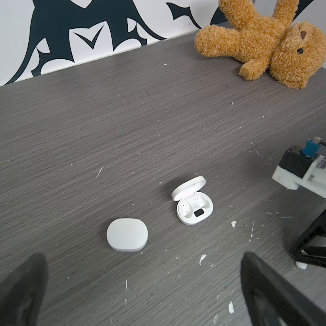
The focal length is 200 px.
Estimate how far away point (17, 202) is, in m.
0.34
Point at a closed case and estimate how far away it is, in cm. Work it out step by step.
Position in the image: (126, 234)
Edges: (106, 234), (148, 234)
Apparent size = 148 - 106 = 42 px
Real size: about 6.0 cm
Distance = focal length * real size / apparent size = 200 * 6.0 / 42 = 28.6 cm
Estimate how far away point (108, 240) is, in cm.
28.3
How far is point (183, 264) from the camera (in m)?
0.29
